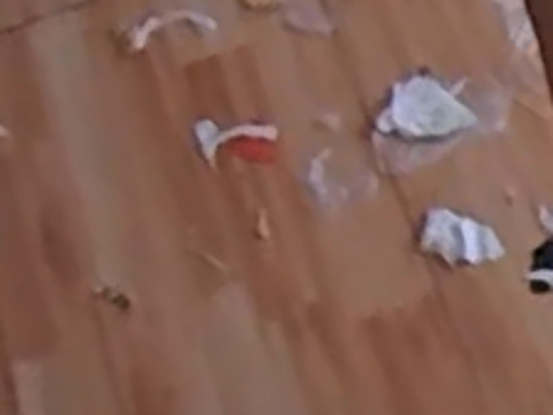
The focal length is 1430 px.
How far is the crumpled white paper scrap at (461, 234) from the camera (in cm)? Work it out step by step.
Opposite edges: (420, 227), (502, 256)
Actual size ≈ 8.0 cm
Size in the image = √((502 − 420)² + (256 − 227)²) = 87 px
Depth = focal length × actual size ÷ size in the image = 1430 × 8.0 ÷ 87 = 131.5 cm
